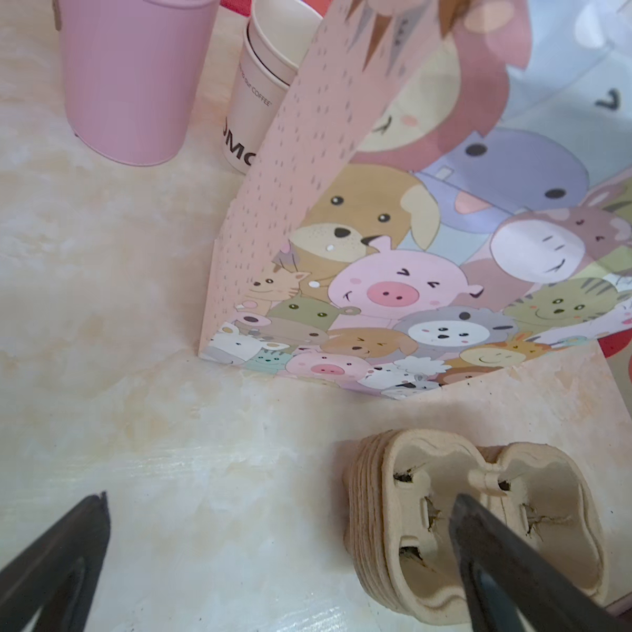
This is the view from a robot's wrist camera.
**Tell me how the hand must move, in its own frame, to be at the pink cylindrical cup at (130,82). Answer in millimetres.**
103 left; 110 up; 240 forward

